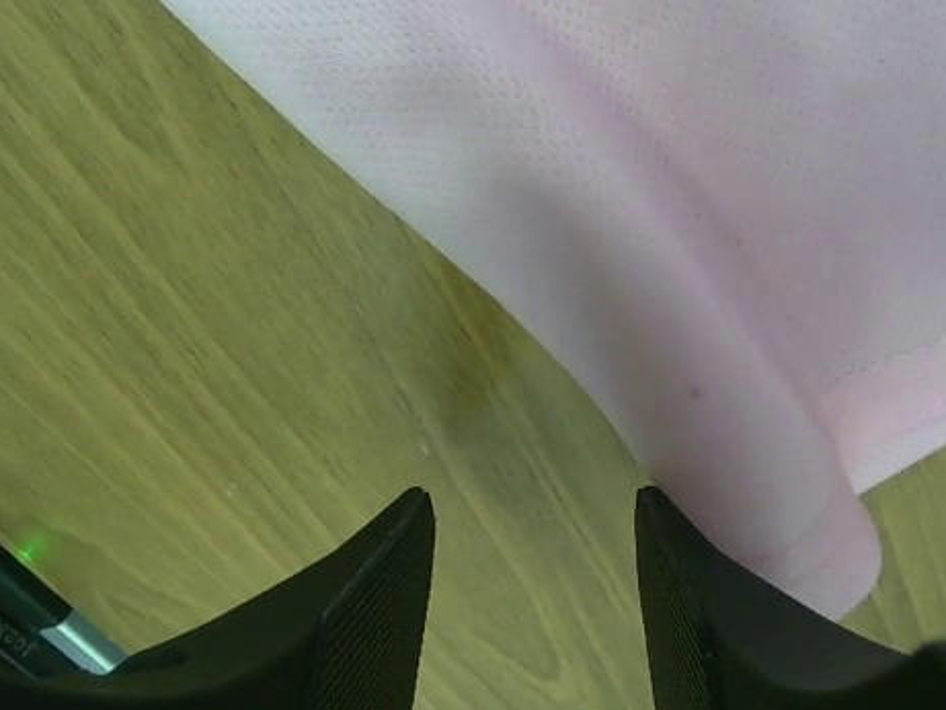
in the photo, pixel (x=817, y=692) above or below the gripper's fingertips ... Below.
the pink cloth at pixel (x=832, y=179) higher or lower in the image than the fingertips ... Higher.
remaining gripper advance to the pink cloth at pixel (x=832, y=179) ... 21mm.
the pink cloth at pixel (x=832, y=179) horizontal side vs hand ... Right.
